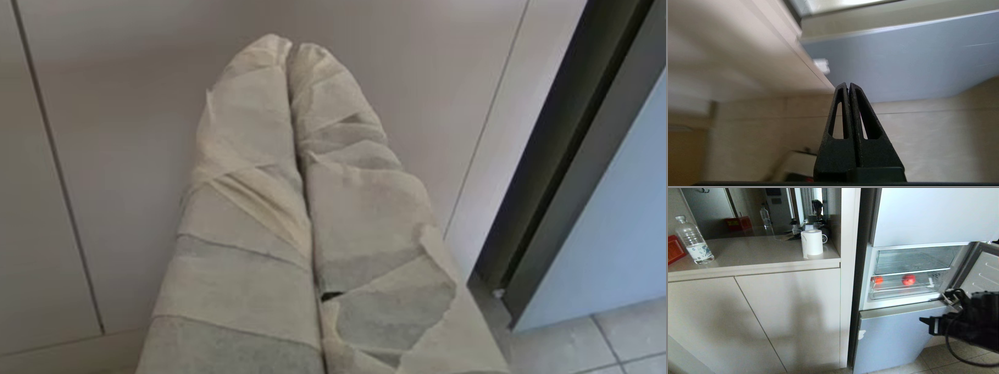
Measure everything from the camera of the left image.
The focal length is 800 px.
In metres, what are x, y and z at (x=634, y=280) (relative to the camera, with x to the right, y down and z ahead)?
(0.405, 0.124, 1.181)

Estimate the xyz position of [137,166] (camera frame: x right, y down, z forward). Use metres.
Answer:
(-0.198, -0.021, 0.778)

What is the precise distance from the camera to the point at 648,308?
4.245ft

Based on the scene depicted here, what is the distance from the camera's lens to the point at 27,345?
0.99m

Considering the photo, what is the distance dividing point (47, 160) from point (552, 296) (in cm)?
71.7

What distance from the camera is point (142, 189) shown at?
2.659ft

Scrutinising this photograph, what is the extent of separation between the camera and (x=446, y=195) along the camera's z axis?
3.316 ft

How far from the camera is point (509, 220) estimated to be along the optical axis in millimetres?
1132

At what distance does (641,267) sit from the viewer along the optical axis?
1146 millimetres

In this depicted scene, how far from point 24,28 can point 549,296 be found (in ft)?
2.63

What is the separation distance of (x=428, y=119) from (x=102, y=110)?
0.35 metres

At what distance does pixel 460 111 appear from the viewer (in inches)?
34.57

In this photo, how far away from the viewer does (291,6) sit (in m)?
0.67

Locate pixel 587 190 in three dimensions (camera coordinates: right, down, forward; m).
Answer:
(0.277, 0.000, 0.943)

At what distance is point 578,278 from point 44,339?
701 millimetres

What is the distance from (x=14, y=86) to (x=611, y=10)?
58.2 centimetres

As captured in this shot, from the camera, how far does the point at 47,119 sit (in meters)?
0.68
